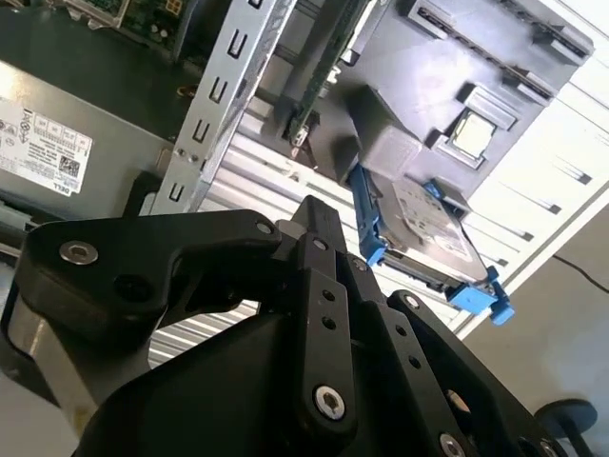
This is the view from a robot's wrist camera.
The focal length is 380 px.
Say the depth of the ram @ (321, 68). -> About 0.278 m
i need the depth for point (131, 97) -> About 0.222 m
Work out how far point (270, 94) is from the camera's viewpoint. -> About 0.339 m
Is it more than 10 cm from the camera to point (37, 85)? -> Yes
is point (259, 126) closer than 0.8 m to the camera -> Yes
